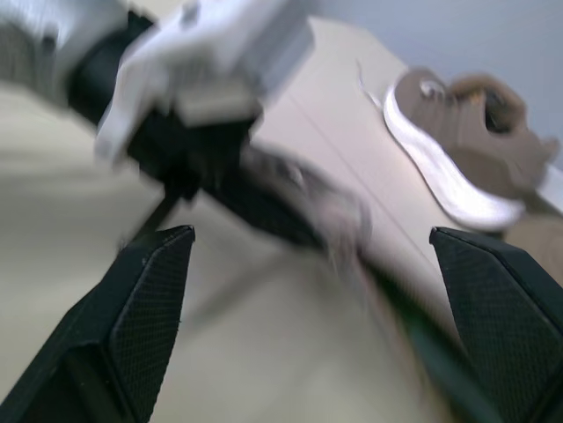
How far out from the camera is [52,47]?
0.130m

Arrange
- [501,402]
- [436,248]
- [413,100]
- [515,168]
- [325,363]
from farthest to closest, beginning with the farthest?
1. [413,100]
2. [515,168]
3. [325,363]
4. [436,248]
5. [501,402]

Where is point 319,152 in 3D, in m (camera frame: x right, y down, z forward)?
(0.045, -0.060, 0.369)

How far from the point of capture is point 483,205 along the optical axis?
352 millimetres

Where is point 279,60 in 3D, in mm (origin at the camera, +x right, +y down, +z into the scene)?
(1, -48, 112)

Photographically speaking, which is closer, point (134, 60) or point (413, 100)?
point (134, 60)

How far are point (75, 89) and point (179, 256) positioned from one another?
9.7 centimetres

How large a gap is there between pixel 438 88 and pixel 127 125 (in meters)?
0.396

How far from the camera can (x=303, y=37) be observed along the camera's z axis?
0.115 m

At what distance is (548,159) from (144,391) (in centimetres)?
41.1

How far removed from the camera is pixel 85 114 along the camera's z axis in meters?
0.145

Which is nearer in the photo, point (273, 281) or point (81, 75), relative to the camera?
point (81, 75)

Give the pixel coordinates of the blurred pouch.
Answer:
(308, 207)

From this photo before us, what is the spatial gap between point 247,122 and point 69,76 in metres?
0.073

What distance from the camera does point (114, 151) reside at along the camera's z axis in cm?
13.4

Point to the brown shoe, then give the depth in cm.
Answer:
(466,150), 36.9 cm

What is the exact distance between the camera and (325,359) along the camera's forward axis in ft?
0.671

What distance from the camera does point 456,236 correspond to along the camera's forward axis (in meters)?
0.091

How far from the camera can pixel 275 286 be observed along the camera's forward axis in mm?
222
